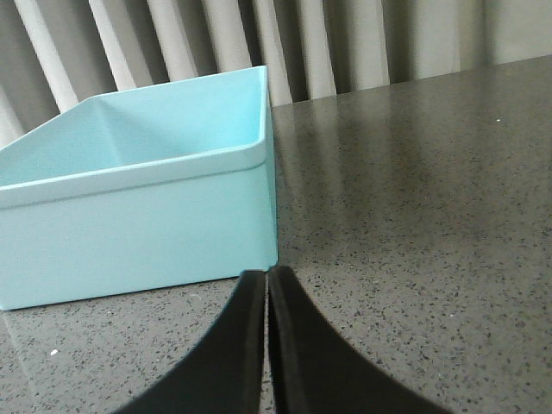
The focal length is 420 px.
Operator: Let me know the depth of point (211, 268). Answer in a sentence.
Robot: The camera is separated from point (211, 268) by 30.4 cm.
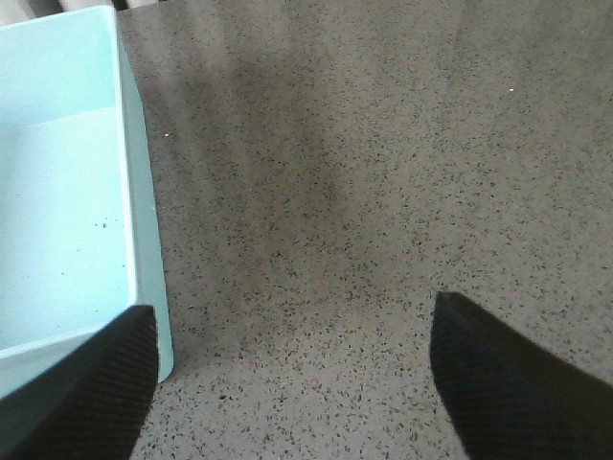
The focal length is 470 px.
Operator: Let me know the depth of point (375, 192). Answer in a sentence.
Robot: The camera is separated from point (375, 192) by 39.5 cm.
